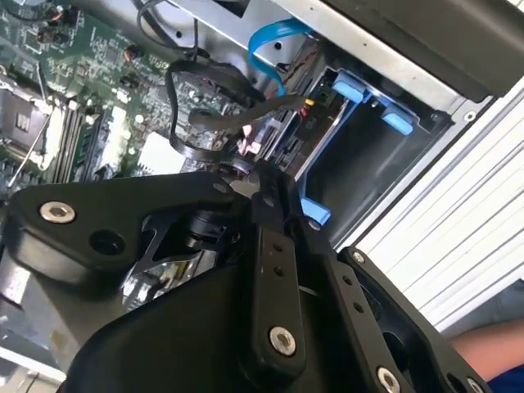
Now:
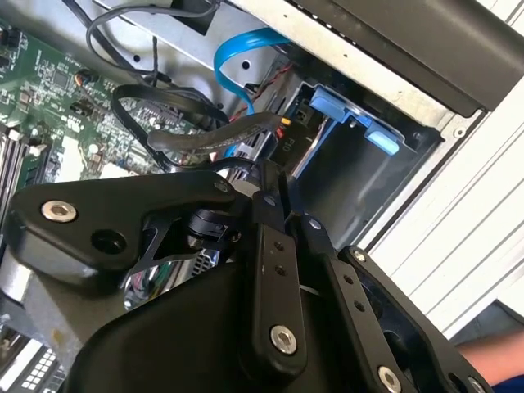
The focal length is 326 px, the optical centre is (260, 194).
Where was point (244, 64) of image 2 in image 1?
[276, 45]
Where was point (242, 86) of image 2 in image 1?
[274, 65]
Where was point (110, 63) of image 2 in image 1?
[155, 41]
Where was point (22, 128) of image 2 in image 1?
[79, 98]
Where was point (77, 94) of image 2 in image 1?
[126, 68]
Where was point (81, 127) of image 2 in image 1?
[129, 98]
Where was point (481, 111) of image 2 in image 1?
[491, 97]
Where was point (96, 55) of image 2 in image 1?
[143, 32]
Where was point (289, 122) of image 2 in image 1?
[312, 103]
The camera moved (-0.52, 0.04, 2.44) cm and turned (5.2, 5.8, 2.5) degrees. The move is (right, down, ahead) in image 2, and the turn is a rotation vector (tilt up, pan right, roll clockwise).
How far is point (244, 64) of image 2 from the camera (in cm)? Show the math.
In image 1: (276, 45)
Lens distortion: small
With the camera's turn undone = (276, 45) rotated by (-5.2, -5.8, -2.5) degrees = (237, 79)
Disparity in y = 79 - 64 = 15 px
Pixels from centre = 79 - 194 = -115 px
Depth = (focal length · move down - pixels from centre · move ahead) / disparity = (326 · 0.04 - (-115) · 2.44) / 15 = (13.04 - (-280.6)) / 15 = 293.64 / 15 = 19.6 cm
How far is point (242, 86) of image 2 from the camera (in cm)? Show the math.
In image 1: (274, 65)
Lens distortion: small
With the camera's turn undone = (274, 65) rotated by (-5.2, -5.8, -2.5) degrees = (236, 98)
Disparity in y = 98 - 86 = 12 px
Pixels from centre = 98 - 194 = -96 px
Depth = (focal length · move down - pixels from centre · move ahead) / disparity = (326 · 0.04 - (-96) · 2.44) / 12 = (13.04 - (-234.24)) / 12 = 247.28 / 12 = 20.6 cm
